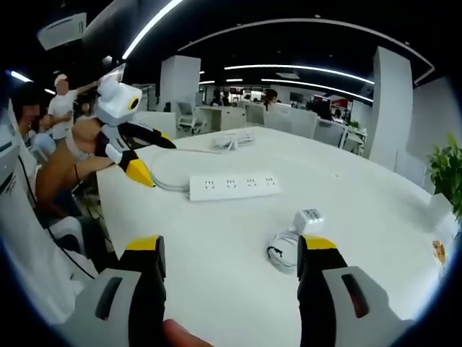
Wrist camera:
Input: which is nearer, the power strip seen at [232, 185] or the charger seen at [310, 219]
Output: The closer one is the charger.
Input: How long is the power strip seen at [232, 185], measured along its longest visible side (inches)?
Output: 7.8 in or so.
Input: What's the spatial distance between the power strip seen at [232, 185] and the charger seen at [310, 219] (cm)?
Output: Roughly 17.2 cm.
